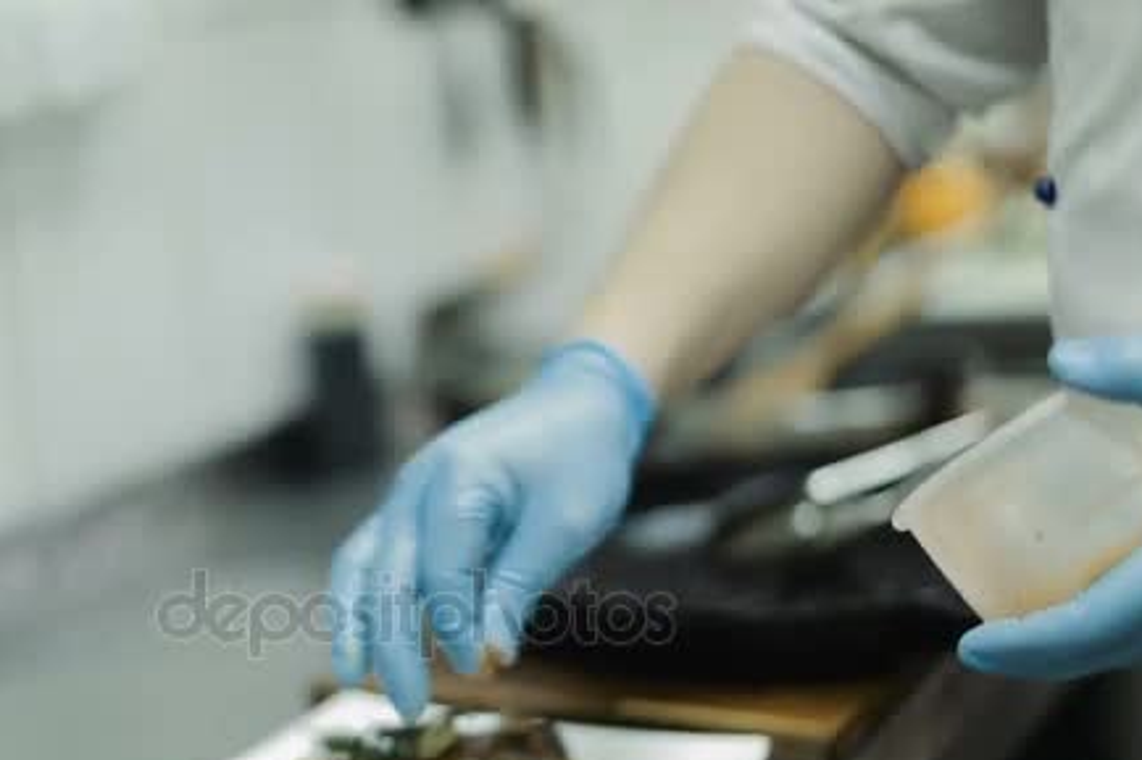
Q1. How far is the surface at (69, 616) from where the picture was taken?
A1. 5 feet

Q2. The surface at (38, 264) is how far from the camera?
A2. 5 feet

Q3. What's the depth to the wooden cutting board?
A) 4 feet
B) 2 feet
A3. A)

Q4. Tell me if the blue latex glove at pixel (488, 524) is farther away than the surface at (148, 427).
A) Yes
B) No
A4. B)

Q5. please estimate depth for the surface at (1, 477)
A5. 5 feet

